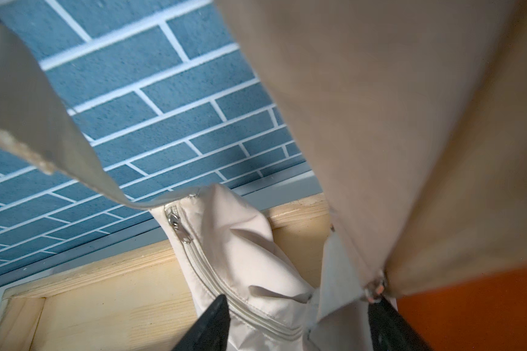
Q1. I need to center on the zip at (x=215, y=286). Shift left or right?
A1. Left.

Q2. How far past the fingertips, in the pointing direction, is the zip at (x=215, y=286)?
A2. 9.5cm.

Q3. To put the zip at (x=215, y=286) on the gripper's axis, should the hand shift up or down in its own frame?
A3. Down.

